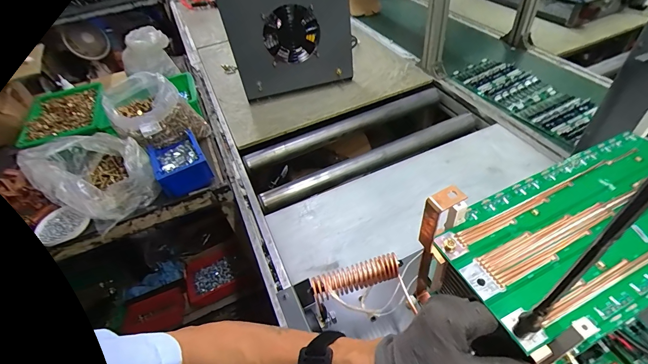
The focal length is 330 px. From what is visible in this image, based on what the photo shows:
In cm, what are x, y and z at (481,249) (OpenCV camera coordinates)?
(14.2, 6.1, 29.3)

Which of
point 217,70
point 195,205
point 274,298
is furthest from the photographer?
point 217,70

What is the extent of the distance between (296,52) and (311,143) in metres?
0.251

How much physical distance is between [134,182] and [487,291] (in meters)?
0.660

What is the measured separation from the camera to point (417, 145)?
81.9 centimetres

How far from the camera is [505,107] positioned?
84.6 cm

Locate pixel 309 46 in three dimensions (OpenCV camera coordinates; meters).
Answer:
(-0.039, -0.366, 0.896)

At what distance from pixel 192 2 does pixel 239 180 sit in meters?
1.140

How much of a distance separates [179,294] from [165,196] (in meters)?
0.390

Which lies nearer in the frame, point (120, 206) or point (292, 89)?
point (120, 206)

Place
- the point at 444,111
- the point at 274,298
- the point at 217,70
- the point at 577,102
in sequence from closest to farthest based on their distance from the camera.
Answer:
the point at 274,298, the point at 577,102, the point at 444,111, the point at 217,70

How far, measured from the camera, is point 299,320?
1.422 ft

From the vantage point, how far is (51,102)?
3.010 feet

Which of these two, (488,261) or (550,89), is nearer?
(488,261)

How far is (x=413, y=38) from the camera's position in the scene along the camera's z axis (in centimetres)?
159.6

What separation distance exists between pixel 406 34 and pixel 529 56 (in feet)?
2.163

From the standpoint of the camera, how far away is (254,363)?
1.125 ft

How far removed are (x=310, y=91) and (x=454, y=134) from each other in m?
0.423

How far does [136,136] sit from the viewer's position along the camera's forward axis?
0.714 m

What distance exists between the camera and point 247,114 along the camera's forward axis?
932mm

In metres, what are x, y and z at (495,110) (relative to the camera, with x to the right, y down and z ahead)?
(0.450, -0.188, 0.850)

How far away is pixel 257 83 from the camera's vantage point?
3.001ft
